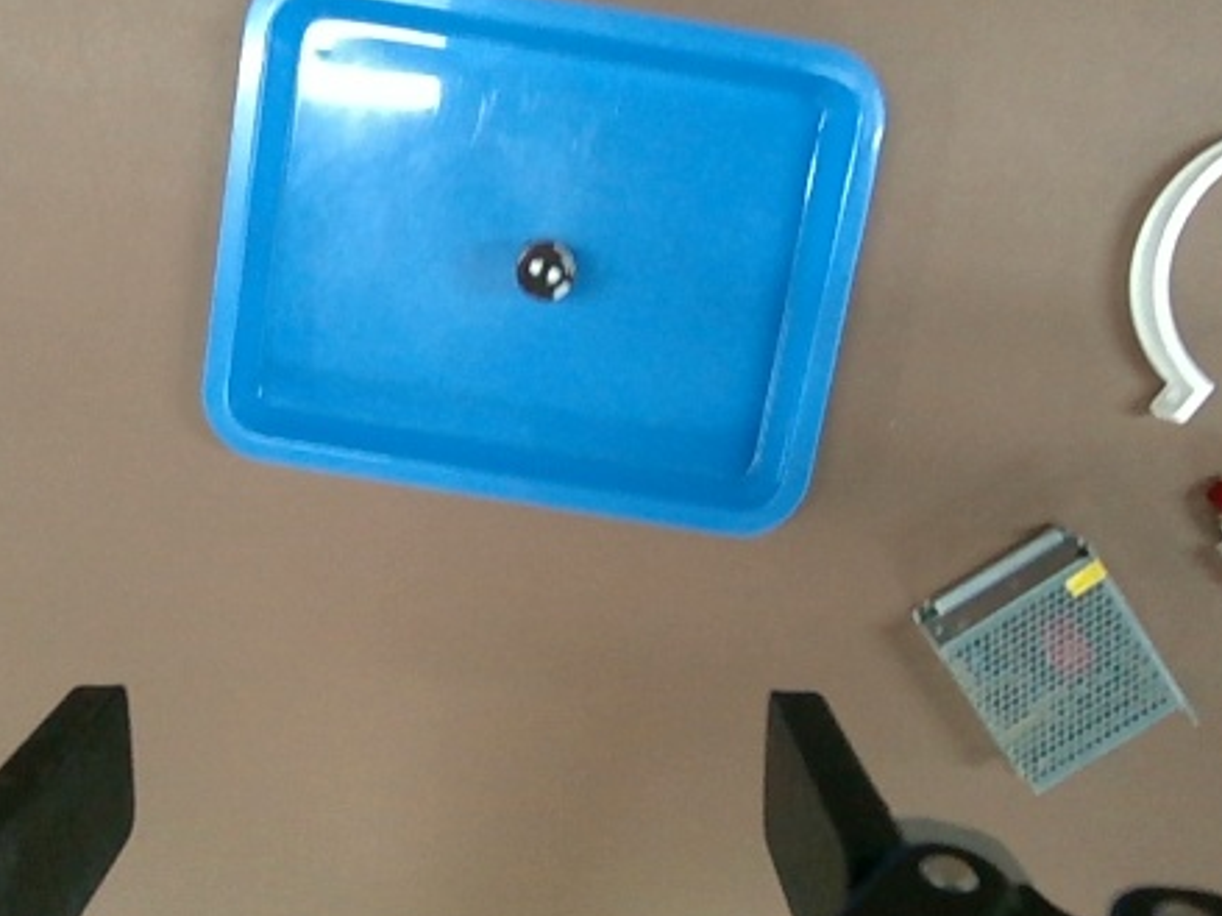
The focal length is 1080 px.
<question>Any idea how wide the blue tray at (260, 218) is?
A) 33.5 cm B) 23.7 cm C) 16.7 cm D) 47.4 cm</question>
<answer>A</answer>
